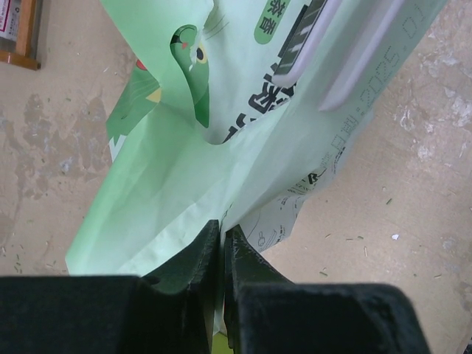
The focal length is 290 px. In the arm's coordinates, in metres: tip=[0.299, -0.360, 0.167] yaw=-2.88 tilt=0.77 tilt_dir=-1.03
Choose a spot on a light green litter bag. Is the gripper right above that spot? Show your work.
Light green litter bag: at (200, 91)
Spot straight below the gripper: (267, 190)
Error right in the picture ≈ -0.022 m
Error up in the picture ≈ 0.073 m
Picture right, in the arm's axes = (cos(yaw), sin(yaw)) = (cos(-2.88), sin(-2.88)) = (-0.966, -0.259)
Picture up, in the arm's axes = (-sin(yaw), cos(yaw)) = (0.259, -0.966)
Move = error right × picture right + error up × picture up = -0.022 × (-0.966, -0.259) + 0.073 × (0.259, -0.966) = (0.040, -0.065) m
Goal = tip + move = (0.299, -0.360) + (0.040, -0.065) = (0.339, -0.425) m
Length of the move = √(0.040² + (-0.065)²) = 0.076 m
Lined up (within 0.02 m)? 0.076 ≥ 0.02, so no
